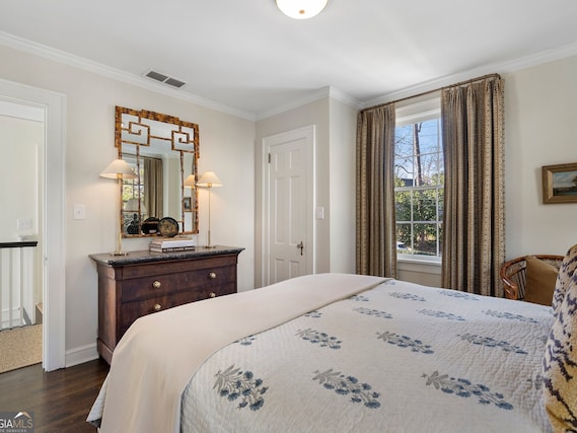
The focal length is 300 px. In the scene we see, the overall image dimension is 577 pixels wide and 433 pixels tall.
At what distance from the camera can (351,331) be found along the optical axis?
1134 mm

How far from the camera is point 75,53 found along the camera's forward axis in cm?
252

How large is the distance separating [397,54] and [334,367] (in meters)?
2.58

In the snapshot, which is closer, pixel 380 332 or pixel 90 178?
pixel 380 332

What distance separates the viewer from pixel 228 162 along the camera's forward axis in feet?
12.2

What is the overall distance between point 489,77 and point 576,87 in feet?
2.03

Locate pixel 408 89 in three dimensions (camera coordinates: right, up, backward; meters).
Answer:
(1.28, 1.35, -3.20)

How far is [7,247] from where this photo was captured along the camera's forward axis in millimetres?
3443

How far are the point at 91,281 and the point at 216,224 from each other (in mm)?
1335

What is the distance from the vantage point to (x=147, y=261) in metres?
2.46

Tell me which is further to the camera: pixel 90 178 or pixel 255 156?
pixel 255 156

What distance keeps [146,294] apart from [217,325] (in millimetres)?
1599

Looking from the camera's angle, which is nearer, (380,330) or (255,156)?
(380,330)

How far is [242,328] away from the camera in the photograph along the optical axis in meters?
1.13

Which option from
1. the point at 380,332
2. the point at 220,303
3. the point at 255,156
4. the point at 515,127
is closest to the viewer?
the point at 380,332

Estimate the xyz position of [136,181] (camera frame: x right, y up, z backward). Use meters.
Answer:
(-1.45, 0.34, -2.92)

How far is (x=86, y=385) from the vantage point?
2.24 meters

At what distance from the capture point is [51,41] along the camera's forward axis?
2.35 meters

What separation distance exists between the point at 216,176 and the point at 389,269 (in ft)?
7.02

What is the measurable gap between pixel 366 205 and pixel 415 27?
1.77 m

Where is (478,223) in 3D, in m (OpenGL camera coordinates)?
(1.70, -0.06, -2.68)

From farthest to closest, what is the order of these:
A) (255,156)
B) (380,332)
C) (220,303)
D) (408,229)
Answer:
1. (255,156)
2. (408,229)
3. (220,303)
4. (380,332)

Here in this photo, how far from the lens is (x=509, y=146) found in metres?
2.62
